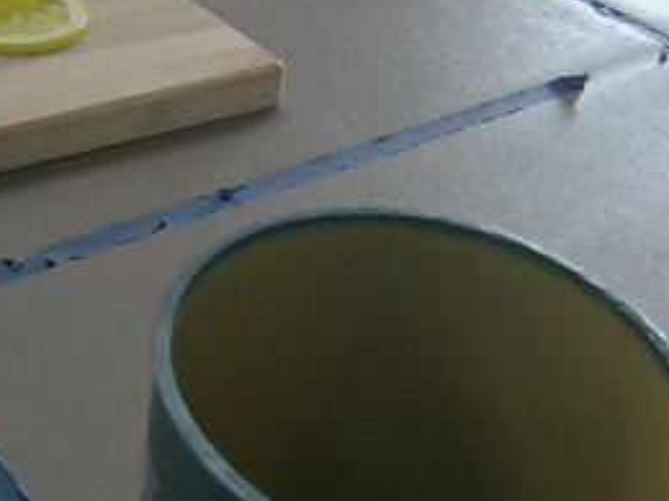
The range from the camera to the point at (613,309) is 0.199 m.
The estimated depth of the point at (142,422) from the camera is 0.295 m.
The distance between the lens and the point at (343,456) is 0.230 m.
The z-distance from the camera to the point at (91,314) is 0.325 m.
In camera coordinates, the point at (595,358) has a depth of 0.202 m.
